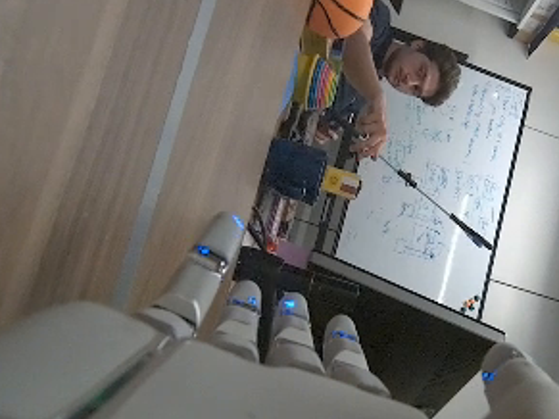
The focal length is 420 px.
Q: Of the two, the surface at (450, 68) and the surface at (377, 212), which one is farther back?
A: the surface at (377, 212)
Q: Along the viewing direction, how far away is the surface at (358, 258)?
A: 2.01 metres
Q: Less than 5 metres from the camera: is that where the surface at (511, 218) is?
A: yes
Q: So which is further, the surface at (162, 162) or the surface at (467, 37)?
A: the surface at (467, 37)
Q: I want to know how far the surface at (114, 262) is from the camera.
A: 0.26 metres
